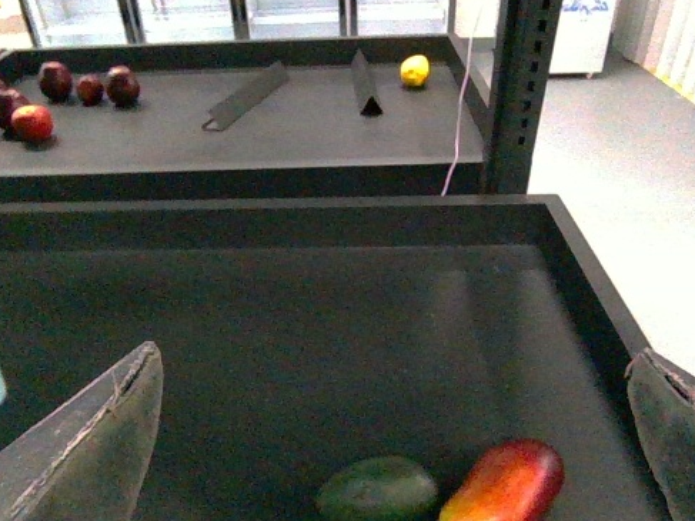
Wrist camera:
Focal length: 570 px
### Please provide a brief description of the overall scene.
Two dark trays stand one behind the other, with a dark green object and a red and orange object near the front of the nearer tray. The farther tray holds several dark red and red round objects on the left and a yellow one on the right. Grey gripper fingers are visible at the lower left and right edges.

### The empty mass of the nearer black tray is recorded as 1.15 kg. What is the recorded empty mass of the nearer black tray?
1.15 kg

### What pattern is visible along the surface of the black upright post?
A row of holes or slots

### As seen in the photo, which lies farther from the camera: pixel (553, 373) or the lemon seen at (416, 72)?
lemon seen at (416, 72)

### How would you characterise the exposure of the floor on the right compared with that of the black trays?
The floor on the right is very bright and nearly washed out, whereas the black trays appear dark.

